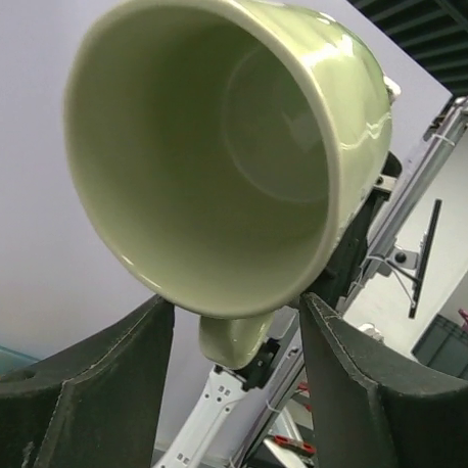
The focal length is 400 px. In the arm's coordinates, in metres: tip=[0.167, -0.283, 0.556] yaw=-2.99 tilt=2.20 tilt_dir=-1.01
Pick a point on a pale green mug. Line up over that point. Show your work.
Pale green mug: at (228, 122)
Where the gripper would land: (235, 300)
Gap right in the image ≈ -0.038 m
Gap up in the image ≈ 0.039 m
Image right, in the arm's axes = (cos(yaw), sin(yaw)) = (cos(-2.99), sin(-2.99)) = (-0.989, -0.151)
Image up, in the arm's axes = (-sin(yaw), cos(yaw)) = (0.151, -0.989)
Move = gap right × image right + gap up × image up = -0.038 × (-0.989, -0.151) + 0.039 × (0.151, -0.989) = (0.043, -0.033) m
New position = tip + move = (0.167, -0.283) + (0.043, -0.033) = (0.210, -0.316) m
Length of the move = √(0.043² + (-0.033)²) = 0.054 m
Lined up already (within 0.02 m)? 0.054 ≥ 0.02, so no
